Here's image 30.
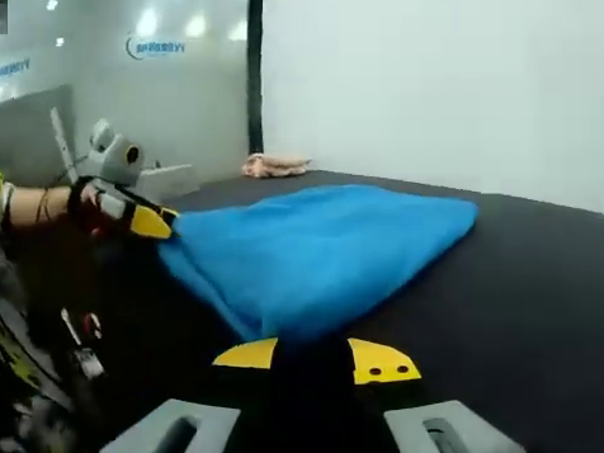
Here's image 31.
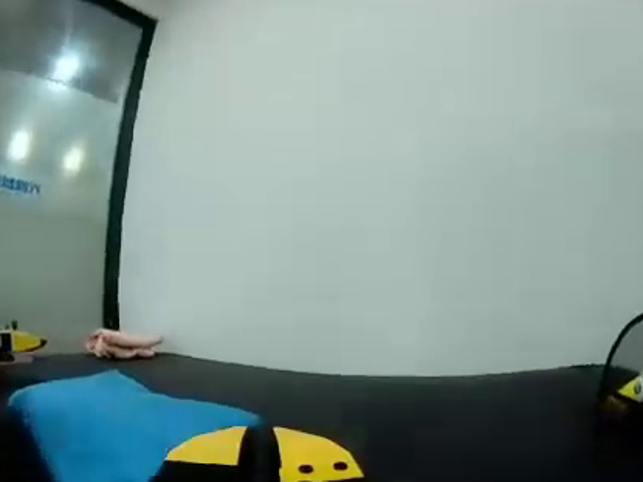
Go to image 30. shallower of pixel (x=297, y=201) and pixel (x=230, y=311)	Pixel (x=230, y=311).
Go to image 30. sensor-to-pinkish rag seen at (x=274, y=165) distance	78.2 centimeters.
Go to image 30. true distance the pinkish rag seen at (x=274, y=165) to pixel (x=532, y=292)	72.6 centimeters.
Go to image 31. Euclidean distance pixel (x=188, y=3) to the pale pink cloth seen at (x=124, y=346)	149.4 centimeters.
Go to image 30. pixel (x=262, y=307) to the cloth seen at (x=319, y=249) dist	7.3 centimeters.
